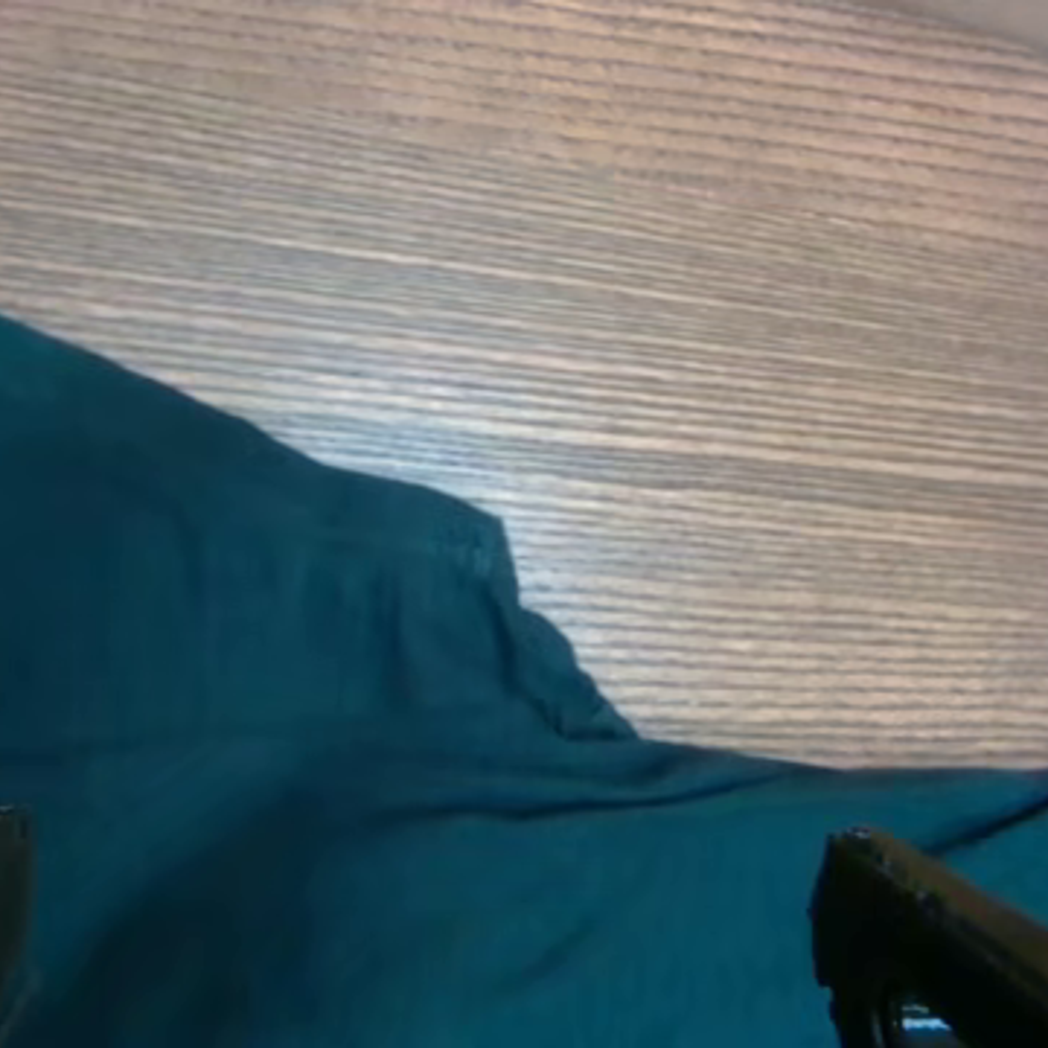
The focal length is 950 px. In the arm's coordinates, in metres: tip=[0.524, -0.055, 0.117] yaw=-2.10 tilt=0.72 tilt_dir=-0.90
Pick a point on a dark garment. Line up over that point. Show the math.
Dark garment: pixel (167, 636)
Where the gripper would land: (258, 784)
Error right in the image ≈ -0.021 m
Error up in the image ≈ 0.032 m
Image right, in the arm's axes = (cos(yaw), sin(yaw)) = (cos(-2.10), sin(-2.10)) = (-0.505, -0.863)
Image up, in the arm's axes = (-sin(yaw), cos(yaw)) = (0.863, -0.505)
Move = error right × image right + error up × image up = -0.021 × (-0.505, -0.863) + 0.032 × (0.863, -0.505) = (0.038, 0.002) m
Goal = tip + move = (0.524, -0.055) + (0.038, 0.002) = (0.562, -0.053) m
Length of the move = √(0.038² + 0.002²) = 0.038 m
Lined up before the move (within 0.02 m)? 0.038 ≥ 0.02, so no
